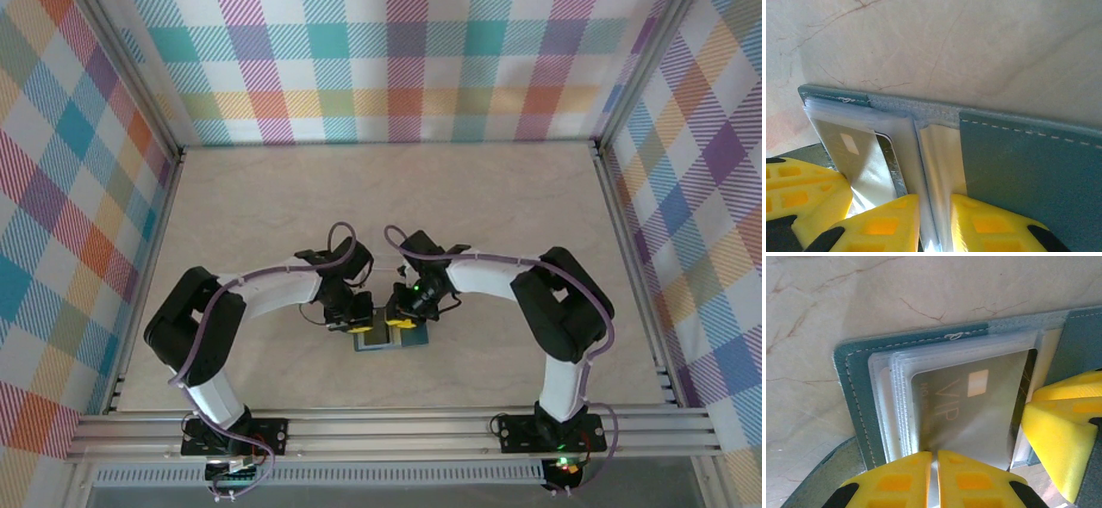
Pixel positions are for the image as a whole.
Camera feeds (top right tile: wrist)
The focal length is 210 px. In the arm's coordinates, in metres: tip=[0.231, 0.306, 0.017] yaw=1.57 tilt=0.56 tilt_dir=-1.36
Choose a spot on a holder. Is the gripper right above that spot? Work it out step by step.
Holder: at (1018, 168)
Going straight down, the gripper lands at: (936, 201)
Error right in the image ≈ 0.029 m
Error up in the image ≈ 0.034 m
Image right, in the arm's axes = (cos(yaw), sin(yaw)) = (cos(1.57), sin(1.57)) = (0.001, 1.000)
Image up, in the arm's axes = (-sin(yaw), cos(yaw)) = (-1.000, 0.001)
Move = error right × image right + error up × image up = 0.029 × (0.001, 1.000) + 0.034 × (-1.000, 0.001) = (-0.034, 0.029) m
Target = tip + move = (0.231, 0.306) + (-0.034, 0.029) = (0.197, 0.335) m
Distance to move = √((-0.034)² + 0.029²) = 0.045 m
Lined up (within 0.02 m)? 0.045 ≥ 0.02, so no
